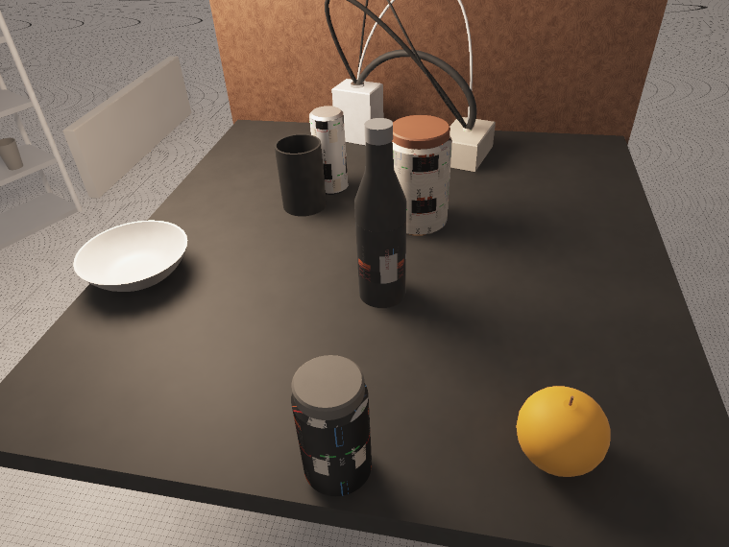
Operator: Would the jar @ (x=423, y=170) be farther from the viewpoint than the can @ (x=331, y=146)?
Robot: no
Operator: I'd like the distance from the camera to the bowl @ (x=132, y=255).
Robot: approx. 80.4 cm
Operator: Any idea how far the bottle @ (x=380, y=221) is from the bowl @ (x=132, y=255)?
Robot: approx. 39.9 cm
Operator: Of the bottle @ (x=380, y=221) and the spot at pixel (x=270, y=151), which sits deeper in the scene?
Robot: the spot at pixel (x=270, y=151)
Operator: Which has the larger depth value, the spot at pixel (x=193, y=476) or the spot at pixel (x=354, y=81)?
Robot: the spot at pixel (x=354, y=81)
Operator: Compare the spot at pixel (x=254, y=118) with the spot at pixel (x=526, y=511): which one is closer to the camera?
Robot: the spot at pixel (x=526, y=511)
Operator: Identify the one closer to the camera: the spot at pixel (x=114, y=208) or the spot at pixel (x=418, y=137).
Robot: the spot at pixel (x=418, y=137)
